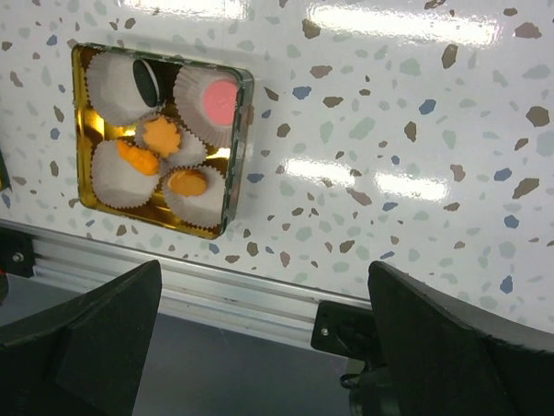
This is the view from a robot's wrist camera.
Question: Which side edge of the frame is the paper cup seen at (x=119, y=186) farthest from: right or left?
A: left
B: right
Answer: B

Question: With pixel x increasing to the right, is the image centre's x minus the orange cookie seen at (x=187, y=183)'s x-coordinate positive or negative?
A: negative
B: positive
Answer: B

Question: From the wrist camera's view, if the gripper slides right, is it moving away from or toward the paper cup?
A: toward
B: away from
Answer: B

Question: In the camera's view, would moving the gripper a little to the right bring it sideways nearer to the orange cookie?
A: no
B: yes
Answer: A

